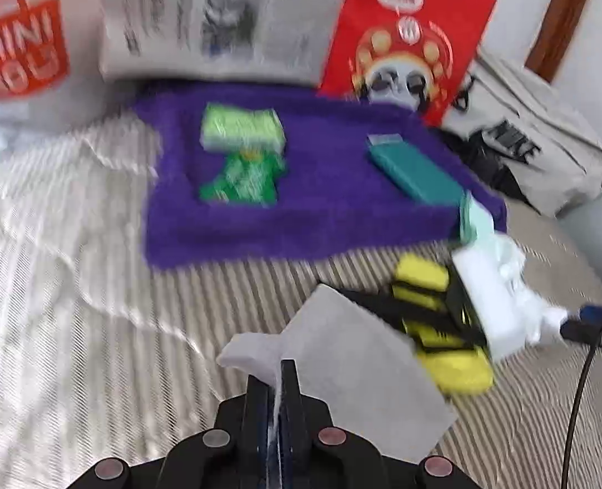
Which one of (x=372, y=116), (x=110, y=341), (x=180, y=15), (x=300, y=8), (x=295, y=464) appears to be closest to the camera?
(x=295, y=464)

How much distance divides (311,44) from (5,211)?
0.361 meters

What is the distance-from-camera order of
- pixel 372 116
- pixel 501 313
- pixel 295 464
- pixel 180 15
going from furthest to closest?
pixel 372 116, pixel 180 15, pixel 501 313, pixel 295 464

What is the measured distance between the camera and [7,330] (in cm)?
14.5

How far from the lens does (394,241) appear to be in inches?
11.06

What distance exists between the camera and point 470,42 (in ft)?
1.299

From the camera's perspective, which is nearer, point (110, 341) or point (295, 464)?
point (295, 464)

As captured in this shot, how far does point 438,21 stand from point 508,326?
39.5 centimetres

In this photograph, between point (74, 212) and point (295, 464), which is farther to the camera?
point (74, 212)

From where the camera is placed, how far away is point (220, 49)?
317 millimetres

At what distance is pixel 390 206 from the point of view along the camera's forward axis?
0.263m

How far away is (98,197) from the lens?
0.237 meters

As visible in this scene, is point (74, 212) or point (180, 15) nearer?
point (74, 212)

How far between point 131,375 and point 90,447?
1.84 inches

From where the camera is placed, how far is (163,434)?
141 millimetres

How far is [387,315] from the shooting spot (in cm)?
20.6

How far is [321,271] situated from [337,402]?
0.111 meters

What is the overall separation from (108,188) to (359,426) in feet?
0.825

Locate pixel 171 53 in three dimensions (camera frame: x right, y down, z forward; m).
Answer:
(-0.120, -0.191, 0.280)

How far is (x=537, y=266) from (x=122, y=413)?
0.454 meters

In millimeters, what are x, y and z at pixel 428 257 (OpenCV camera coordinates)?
(115, 10, 293)

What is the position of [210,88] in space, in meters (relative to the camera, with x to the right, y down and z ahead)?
(-0.094, -0.172, 0.333)

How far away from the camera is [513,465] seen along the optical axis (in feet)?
0.564
